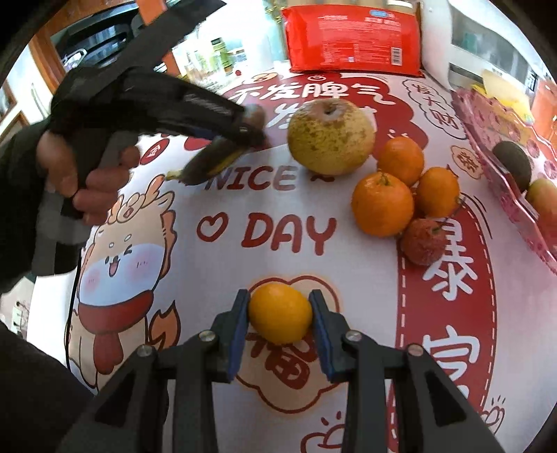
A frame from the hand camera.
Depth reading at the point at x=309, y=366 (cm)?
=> 11.2
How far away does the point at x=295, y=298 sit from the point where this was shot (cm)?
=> 10.7
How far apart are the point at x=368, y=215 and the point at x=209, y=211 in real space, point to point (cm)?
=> 13.5
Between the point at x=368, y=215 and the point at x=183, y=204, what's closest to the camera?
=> point at x=368, y=215
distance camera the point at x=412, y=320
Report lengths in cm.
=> 11.1
